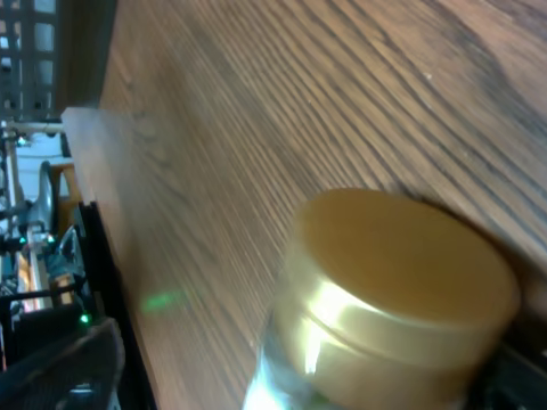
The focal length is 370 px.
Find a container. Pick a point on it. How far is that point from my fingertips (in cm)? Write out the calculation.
Where the fingertips would meet: at (288, 338), depth ≈ 9.5 cm
Container: at (396, 305), depth ≈ 7.1 cm
Ahead = object depth − fingertip depth = 7.1 − 9.5 = -2.4 cm
Right of the fingertips ≈ 2.1 cm
Down from the fingertips ≈ -1.5 cm
Straight-line distance = √(ahead² + right² + down²) = √((-2.4)² + 2.1² + (-1.5)²) = 3.5 cm
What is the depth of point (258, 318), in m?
0.178
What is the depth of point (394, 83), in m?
0.110
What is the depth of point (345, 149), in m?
0.127
